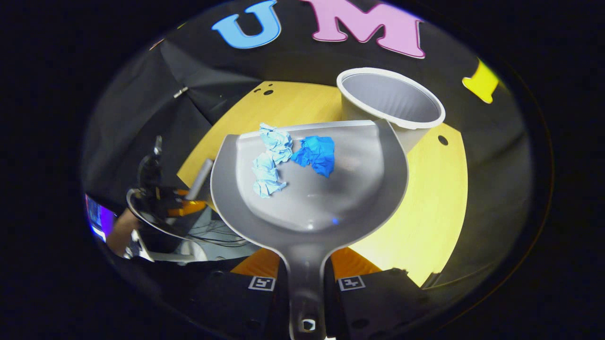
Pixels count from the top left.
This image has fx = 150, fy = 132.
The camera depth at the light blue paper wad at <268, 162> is 166 mm.
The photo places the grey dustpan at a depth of 146 mm.
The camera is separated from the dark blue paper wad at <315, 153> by 161 mm.
